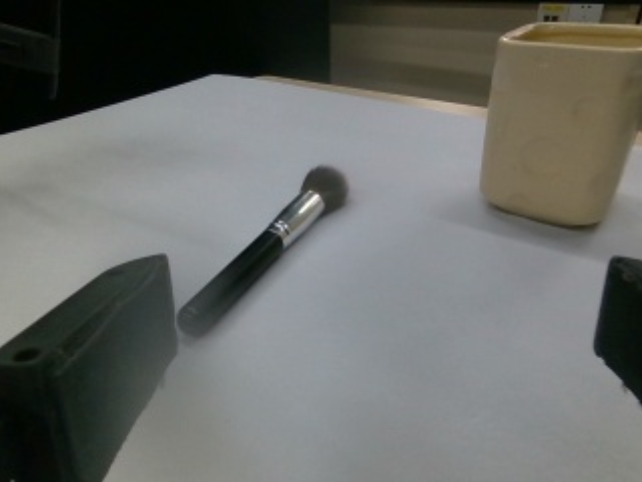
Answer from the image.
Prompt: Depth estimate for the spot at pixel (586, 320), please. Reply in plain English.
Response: The z-distance from the camera to the spot at pixel (586, 320) is 20.6cm.

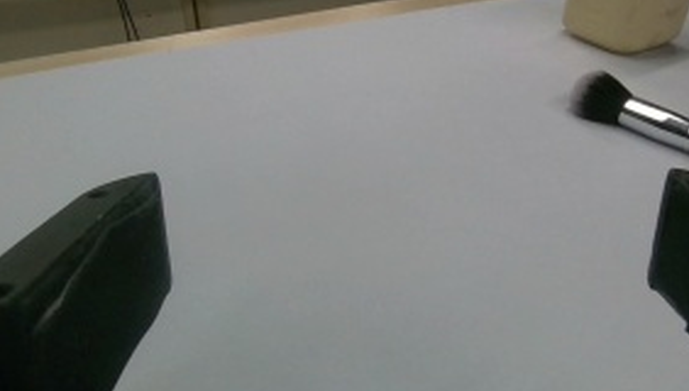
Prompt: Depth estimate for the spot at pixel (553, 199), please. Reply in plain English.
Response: The z-distance from the camera to the spot at pixel (553, 199) is 27.9cm.

